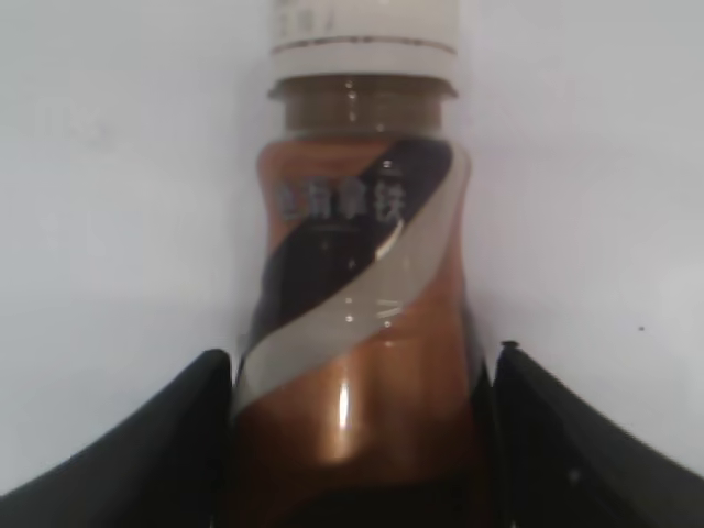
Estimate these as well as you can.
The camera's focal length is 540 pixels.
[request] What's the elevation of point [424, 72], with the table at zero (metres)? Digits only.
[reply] 0.039
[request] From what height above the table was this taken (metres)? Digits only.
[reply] 0.126
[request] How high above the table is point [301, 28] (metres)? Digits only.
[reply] 0.038
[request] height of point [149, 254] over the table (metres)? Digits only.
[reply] 0.000
